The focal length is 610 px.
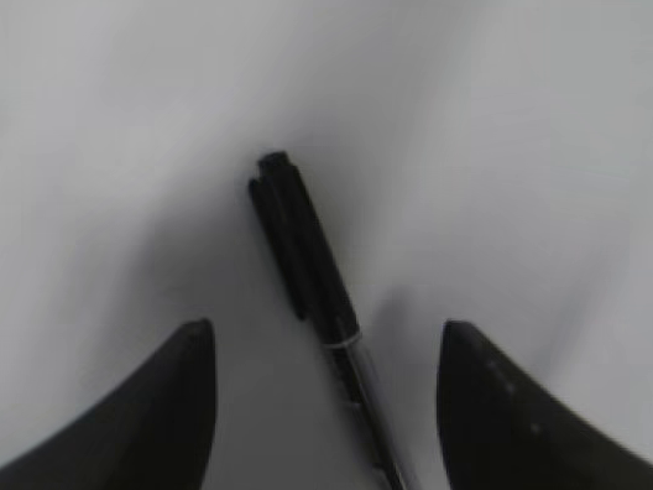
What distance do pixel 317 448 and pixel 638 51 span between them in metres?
0.135

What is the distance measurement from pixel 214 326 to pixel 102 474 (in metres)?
0.088

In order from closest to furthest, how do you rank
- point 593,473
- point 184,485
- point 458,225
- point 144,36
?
point 593,473, point 184,485, point 144,36, point 458,225

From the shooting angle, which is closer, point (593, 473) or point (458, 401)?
point (593, 473)

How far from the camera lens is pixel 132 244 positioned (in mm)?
151

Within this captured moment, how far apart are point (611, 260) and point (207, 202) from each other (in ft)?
0.361

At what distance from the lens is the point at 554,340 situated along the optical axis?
174mm

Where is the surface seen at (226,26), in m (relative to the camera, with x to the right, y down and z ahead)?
(-0.023, -0.051, 0.140)

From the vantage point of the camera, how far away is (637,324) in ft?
0.577

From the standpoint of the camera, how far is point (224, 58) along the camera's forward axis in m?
0.142

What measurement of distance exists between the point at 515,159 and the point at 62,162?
11.3 cm

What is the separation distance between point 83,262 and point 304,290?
0.055 meters

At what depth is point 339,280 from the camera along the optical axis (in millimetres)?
154

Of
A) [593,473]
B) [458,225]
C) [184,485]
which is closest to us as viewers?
[593,473]

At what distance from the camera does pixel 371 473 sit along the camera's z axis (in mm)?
176

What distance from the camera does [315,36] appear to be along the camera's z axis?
0.471 feet

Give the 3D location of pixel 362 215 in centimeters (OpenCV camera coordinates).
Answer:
(0.9, -0.8, 15.7)

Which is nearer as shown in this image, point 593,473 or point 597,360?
point 593,473

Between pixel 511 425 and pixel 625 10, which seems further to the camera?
pixel 625 10

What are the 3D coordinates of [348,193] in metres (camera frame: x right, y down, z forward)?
(0.006, -0.013, 0.155)

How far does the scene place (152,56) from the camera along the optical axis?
14.0 cm

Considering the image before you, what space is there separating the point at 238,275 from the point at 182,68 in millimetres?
53

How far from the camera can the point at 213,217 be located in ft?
0.498
